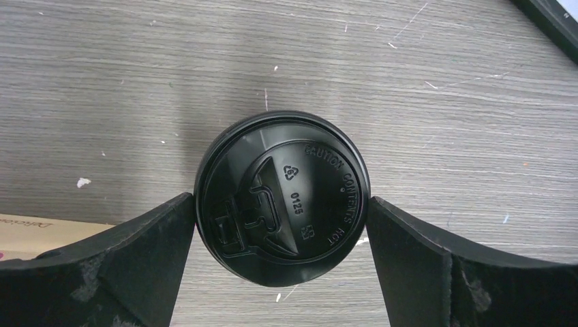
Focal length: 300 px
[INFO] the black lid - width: 8.4 cm.
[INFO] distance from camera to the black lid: 14.0 cm.
